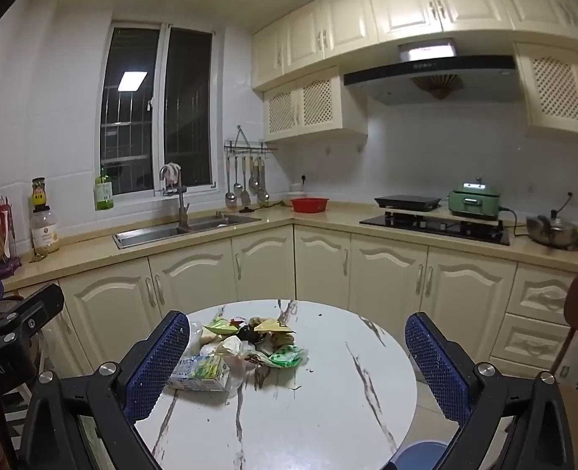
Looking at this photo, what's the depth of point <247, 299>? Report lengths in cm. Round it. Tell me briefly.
The camera sees point <247, 299> at a depth of 138 centimetres.
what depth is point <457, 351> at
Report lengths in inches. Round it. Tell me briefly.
The range from the camera to point <457, 351> is 3 inches.
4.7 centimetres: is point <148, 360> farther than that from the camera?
yes
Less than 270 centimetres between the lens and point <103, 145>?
yes
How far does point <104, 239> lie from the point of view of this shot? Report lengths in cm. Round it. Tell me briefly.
Point <104, 239> appears at a camera distance of 117 centimetres.
